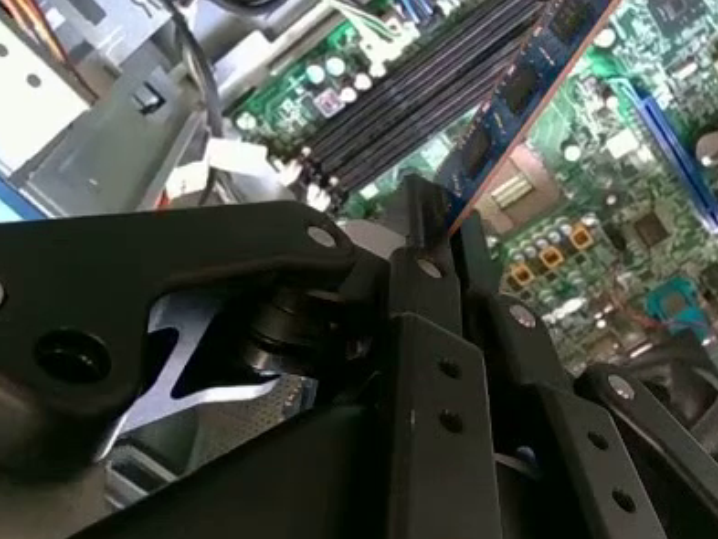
Q1. please estimate depth for the spot at x=103, y=329
(in cm) Digits only.
A1. 7.6

Q2. Find the distance between the spot at x=338, y=200 and the camera. (in cm) Digits only.
A2. 36.0

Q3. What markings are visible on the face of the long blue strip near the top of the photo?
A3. A row of dark rectangular chips

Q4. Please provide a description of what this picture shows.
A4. The picture shows a black robotic gripper holding a blue memory module above green circuit boards, with cables and metal parts nearby.

Q5. Is it the spot at x=337, y=189 or the ram at x=541, y=66 that's closer to the camera?
A5. ram at x=541, y=66

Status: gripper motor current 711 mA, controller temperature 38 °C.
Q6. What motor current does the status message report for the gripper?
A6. The reported gripper motor current is 711 mA.

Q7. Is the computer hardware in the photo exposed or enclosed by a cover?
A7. The computer hardware is exposed, with its circuit boards in open view.

